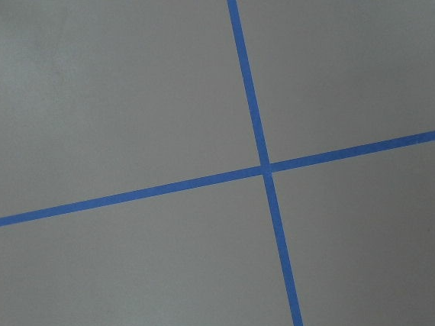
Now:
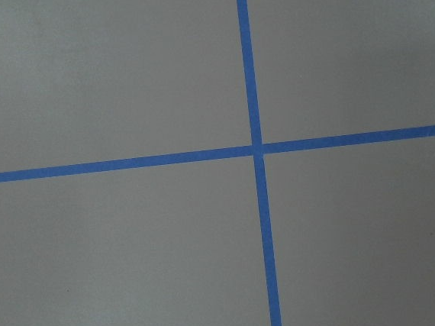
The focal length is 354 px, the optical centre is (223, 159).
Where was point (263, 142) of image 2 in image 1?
[270, 162]
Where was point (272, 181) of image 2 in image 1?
[281, 196]
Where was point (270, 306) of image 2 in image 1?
[291, 308]
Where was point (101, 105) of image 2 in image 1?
[122, 142]
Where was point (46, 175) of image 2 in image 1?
[79, 209]
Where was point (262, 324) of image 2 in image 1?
[285, 325]
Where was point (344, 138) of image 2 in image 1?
[343, 152]
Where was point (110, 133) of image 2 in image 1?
[132, 166]
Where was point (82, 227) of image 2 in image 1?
[115, 253]
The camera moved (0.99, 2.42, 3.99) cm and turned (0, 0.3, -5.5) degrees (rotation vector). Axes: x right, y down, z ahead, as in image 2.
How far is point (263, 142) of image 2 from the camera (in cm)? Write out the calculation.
Match in image 1: (270, 162)
Lens distortion: small
Corrected for the turn = (270, 162) rotated by (0, -0.3, 5.5) degrees = (268, 166)
Parallax in y = 166 − 142 = 24 px
Pixels from centre = 166 − 159 = 7 px
Depth = (focal length × move down − pixels from centre × move ahead) ÷ parallax = (354 × 2.42 − 7 × 3.99) ÷ 24 = (856.68 − 27.93) ÷ 24 = 828.75 ÷ 24 = 34.5 cm
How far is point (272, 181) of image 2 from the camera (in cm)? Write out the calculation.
Match in image 1: (281, 196)
Lens distortion: small
Corrected for the turn = (281, 196) rotated by (0, -0.3, 5.5) degrees = (275, 201)
Parallax in y = 201 − 181 = 20 px
Pixels from centre = 201 − 159 = 42 px
Depth = (focal length × move down − pixels from centre × move ahead) ÷ parallax = (354 × 2.42 − 42 × 3.99) ÷ 20 = (856.68 − 167.58) ÷ 20 = 689.1 ÷ 20 = 34.5 cm
